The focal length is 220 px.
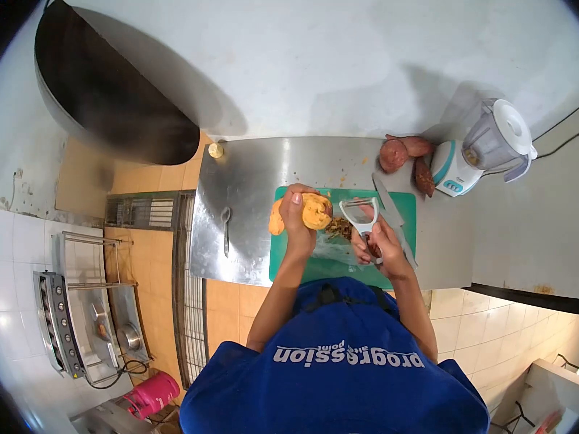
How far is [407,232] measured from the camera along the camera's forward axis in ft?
1.97

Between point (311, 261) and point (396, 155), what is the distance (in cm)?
41.4

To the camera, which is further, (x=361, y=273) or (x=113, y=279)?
(x=113, y=279)

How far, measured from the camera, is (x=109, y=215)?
202.3 centimetres

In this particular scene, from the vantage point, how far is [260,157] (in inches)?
30.24

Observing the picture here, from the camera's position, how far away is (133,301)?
159.3cm

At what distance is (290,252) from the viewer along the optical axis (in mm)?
410

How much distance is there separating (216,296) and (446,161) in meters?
1.64

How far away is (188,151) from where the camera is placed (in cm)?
57.6

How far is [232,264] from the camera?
2.350ft

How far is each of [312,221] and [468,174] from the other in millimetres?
511

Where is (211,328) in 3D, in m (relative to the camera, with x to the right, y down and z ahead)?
(-0.613, 0.856, 1.491)

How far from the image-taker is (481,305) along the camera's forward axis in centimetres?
115.7

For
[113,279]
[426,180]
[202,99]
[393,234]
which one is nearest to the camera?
[393,234]

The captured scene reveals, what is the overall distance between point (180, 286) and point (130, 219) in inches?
42.81

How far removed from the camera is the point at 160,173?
1799 mm

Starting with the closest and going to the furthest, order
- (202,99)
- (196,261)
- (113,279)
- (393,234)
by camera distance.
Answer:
(393,234)
(202,99)
(196,261)
(113,279)

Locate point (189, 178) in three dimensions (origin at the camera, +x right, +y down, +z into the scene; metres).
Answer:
(-0.856, -0.330, 1.747)

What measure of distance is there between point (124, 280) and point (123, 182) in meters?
1.07

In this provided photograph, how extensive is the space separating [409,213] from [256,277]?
1.740 ft

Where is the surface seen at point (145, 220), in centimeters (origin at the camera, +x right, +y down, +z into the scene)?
(-143.8, 2.6, 187.2)

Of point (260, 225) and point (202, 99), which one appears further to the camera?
point (260, 225)
